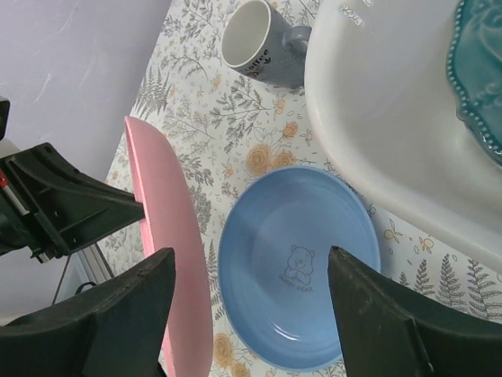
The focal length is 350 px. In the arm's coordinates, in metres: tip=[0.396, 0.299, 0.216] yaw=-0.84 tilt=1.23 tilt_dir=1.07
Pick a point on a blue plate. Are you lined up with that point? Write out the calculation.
Blue plate: pixel (297, 212)
Where the gripper would land if it went straight down: (418, 271)
Offset right in the picture: about -0.115 m
Offset up in the picture: about 0.065 m
Picture right, in the arm's axes = (cos(yaw), sin(yaw)) = (cos(-0.84), sin(-0.84)) = (0.667, -0.745)
Picture up, in the arm's axes = (-sin(yaw), cos(yaw)) = (0.745, 0.667)
Move = offset right * picture right + offset up * picture up = -0.115 * (0.667, -0.745) + 0.065 * (0.745, 0.667) = (-0.028, 0.129) m
Goal = tip + move = (0.396, 0.299) + (-0.028, 0.129) = (0.368, 0.428) m
Length of the move = sqrt((-0.028)^2 + 0.129^2) = 0.132 m
Lined up (within 0.02 m)? 0.132 >= 0.02, so no
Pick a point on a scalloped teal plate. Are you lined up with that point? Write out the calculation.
Scalloped teal plate: pixel (495, 55)
Where the gripper would land if it went straight down: (418, 271)
Offset right in the picture: about 0.081 m
Offset up in the picture: about 0.130 m
Picture right, in the arm's axes = (cos(yaw), sin(yaw)) = (cos(-0.84), sin(-0.84)) = (0.667, -0.745)
Picture up, in the arm's axes = (-sin(yaw), cos(yaw)) = (0.745, 0.667)
Move = offset right * picture right + offset up * picture up = 0.081 * (0.667, -0.745) + 0.130 * (0.745, 0.667) = (0.151, 0.026) m
Goal = tip + move = (0.396, 0.299) + (0.151, 0.026) = (0.547, 0.325) m
Length of the move = sqrt(0.151^2 + 0.026^2) = 0.153 m
Lined up (within 0.02 m)? 0.153 >= 0.02, so no
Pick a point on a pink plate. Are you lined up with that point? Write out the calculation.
Pink plate: pixel (153, 185)
Where the gripper would land if it went straight down: (418, 271)
Offset right in the picture: about -0.092 m
Offset up in the picture: about 0.050 m
Picture right, in the arm's axes = (cos(yaw), sin(yaw)) = (cos(-0.84), sin(-0.84)) = (0.667, -0.745)
Picture up, in the arm's axes = (-sin(yaw), cos(yaw)) = (0.745, 0.667)
Move = offset right * picture right + offset up * picture up = -0.092 * (0.667, -0.745) + 0.050 * (0.745, 0.667) = (-0.024, 0.102) m
Goal = tip + move = (0.396, 0.299) + (-0.024, 0.102) = (0.372, 0.401) m
Length of the move = sqrt((-0.024)^2 + 0.102^2) = 0.105 m
Lined up (within 0.02 m)? 0.105 >= 0.02, so no
